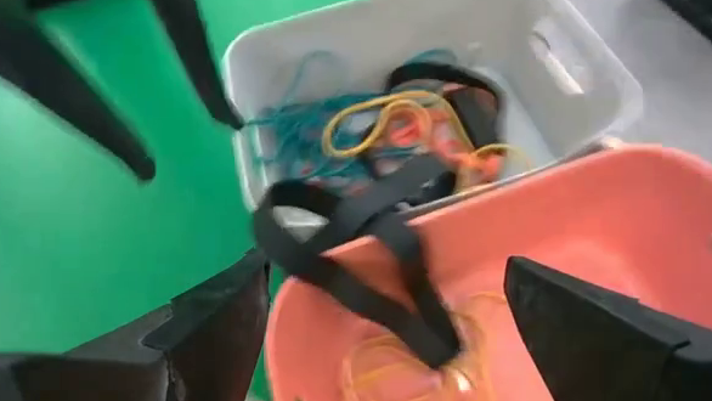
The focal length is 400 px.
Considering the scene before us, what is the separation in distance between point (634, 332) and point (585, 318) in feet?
0.037

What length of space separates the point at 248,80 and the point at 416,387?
0.208 metres

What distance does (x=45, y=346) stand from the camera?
0.778 feet

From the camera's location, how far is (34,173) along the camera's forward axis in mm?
305

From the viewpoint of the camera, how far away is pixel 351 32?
25.3cm

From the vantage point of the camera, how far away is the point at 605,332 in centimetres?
7.1

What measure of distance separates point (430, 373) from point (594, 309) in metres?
0.151

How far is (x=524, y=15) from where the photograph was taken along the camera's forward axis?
0.250 meters

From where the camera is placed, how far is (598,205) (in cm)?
20.9

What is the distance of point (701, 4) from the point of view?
1.350 meters

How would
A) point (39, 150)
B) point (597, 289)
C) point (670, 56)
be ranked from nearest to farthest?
point (597, 289)
point (39, 150)
point (670, 56)

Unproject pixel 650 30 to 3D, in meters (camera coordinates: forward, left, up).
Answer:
(1.440, -1.095, 0.630)

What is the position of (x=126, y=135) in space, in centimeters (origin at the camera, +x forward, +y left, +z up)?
(11.5, 6.7, 1.9)

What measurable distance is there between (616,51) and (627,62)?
0.062 metres

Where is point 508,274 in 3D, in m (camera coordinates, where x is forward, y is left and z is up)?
(0.108, -0.042, -0.020)

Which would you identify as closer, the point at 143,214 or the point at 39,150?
the point at 143,214

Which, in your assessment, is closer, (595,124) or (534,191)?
(534,191)

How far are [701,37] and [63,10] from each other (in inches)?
74.03

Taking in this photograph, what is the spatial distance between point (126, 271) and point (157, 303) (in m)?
0.034

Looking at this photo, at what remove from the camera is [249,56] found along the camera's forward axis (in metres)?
0.247

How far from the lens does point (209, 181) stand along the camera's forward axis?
0.284 metres

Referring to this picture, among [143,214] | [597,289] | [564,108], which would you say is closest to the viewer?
[597,289]

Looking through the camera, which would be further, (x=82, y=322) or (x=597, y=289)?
(x=82, y=322)
